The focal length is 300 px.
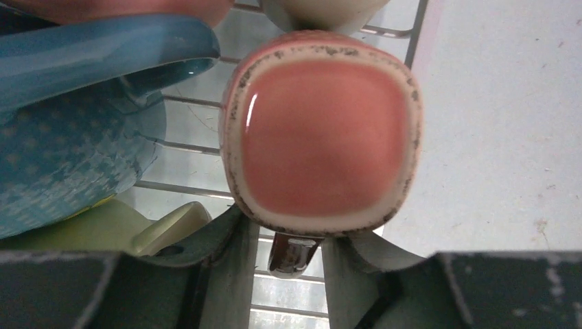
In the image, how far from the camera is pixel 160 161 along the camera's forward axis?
0.20 meters

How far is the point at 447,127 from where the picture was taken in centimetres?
19.7

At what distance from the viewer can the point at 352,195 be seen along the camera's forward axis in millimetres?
89

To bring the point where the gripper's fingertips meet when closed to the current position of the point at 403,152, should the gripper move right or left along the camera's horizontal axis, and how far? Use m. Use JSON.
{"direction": "right", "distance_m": 0.034}

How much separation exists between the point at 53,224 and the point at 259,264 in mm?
135

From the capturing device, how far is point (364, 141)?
84mm

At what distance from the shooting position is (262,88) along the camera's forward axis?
7.7 centimetres

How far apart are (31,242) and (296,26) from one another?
0.13 m

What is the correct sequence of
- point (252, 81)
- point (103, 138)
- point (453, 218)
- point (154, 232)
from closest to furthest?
point (252, 81) < point (103, 138) < point (154, 232) < point (453, 218)

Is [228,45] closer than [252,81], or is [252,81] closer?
[252,81]

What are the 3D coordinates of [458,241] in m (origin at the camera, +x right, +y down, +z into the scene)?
(0.124, 0.057, 0.219)

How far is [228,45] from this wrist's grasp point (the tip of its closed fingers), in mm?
103

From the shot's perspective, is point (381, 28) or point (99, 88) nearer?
point (99, 88)

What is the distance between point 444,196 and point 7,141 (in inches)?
8.92

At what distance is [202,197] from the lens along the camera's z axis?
20.5 centimetres

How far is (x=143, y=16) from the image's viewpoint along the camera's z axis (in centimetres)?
8.0

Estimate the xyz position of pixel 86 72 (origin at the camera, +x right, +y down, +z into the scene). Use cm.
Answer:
(-5.0, -2.3, 7.1)

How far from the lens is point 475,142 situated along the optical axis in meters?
0.20

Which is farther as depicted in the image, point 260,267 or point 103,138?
point 260,267

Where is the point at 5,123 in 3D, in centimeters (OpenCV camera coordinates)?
(-6.6, -1.0, 6.8)

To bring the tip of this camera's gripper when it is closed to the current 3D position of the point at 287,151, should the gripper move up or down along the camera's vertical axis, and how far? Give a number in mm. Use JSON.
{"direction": "up", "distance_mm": 22}

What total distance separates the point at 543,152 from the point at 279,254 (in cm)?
20.5

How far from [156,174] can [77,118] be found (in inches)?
4.72

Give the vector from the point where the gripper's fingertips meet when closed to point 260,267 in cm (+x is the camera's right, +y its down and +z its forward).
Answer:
(-2.3, 5.9, 7.2)

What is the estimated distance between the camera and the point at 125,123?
10.9cm

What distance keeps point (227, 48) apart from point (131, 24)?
0.11m

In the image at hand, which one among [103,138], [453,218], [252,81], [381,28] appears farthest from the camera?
[453,218]
